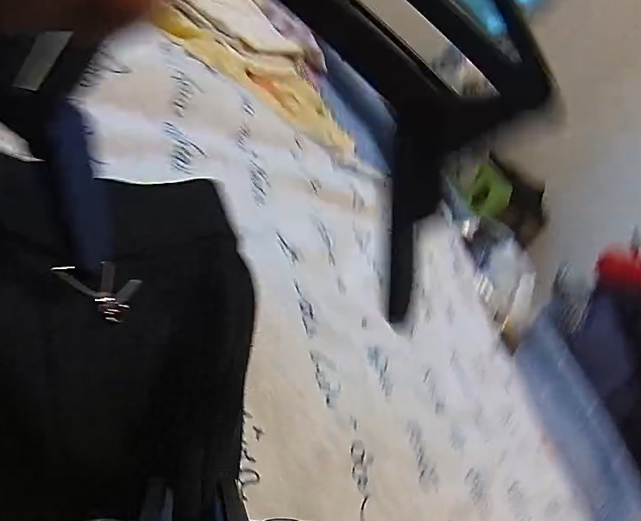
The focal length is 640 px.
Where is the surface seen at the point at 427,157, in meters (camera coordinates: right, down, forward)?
(0.026, -0.025, 0.154)

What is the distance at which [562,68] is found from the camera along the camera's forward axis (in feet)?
8.612

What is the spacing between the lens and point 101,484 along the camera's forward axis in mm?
157

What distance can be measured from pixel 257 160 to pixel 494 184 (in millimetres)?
2095

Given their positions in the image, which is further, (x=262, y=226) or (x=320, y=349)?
(x=262, y=226)

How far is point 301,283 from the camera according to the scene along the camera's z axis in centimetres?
37.4

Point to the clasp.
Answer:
[103, 291]

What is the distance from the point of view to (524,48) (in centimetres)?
14.2

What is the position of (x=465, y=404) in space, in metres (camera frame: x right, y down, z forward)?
(0.107, 0.100, 0.453)

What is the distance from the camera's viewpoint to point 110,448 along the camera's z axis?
0.177 metres

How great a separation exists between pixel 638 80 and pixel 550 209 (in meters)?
0.742

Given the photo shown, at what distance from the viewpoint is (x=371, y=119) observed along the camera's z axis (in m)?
1.324

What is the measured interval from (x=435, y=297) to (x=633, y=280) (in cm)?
138.2

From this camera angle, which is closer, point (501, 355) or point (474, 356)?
point (474, 356)

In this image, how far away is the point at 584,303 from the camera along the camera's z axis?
1.689 meters

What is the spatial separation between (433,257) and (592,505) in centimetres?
39.0

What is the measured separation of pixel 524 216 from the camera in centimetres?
257.4
